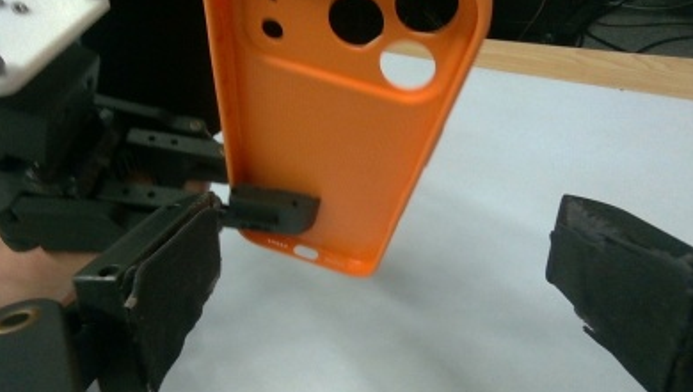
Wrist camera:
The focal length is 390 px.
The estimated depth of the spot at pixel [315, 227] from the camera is 7.4 in.
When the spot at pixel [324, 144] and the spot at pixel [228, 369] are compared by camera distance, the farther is the spot at pixel [228, 369].
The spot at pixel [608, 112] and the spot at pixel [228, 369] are 14.6 in apart.
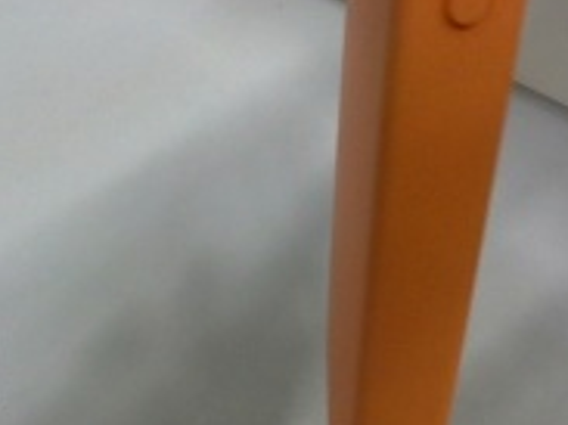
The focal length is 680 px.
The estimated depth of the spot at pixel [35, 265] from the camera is 8.9 in.
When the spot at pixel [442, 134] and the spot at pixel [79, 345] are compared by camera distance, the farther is the spot at pixel [79, 345].
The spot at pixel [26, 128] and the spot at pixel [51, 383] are 4.5 in apart.
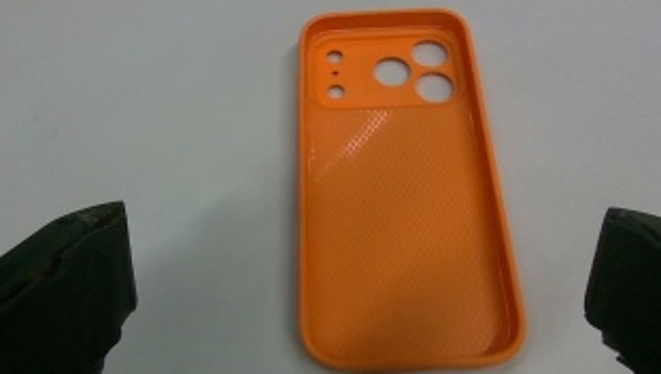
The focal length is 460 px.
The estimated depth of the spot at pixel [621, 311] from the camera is 2.9 in.
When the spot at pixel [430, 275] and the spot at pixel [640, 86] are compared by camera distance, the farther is the spot at pixel [640, 86].
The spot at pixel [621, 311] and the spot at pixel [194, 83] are 7.6 in apart.
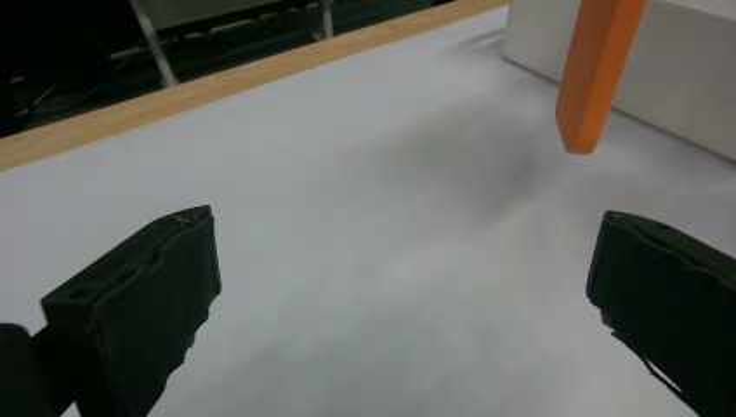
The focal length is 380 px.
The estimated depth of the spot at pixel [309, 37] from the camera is 77.6 in.
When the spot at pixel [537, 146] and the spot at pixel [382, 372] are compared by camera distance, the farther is the spot at pixel [537, 146].
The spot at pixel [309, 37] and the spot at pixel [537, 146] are 75.3 in apart.
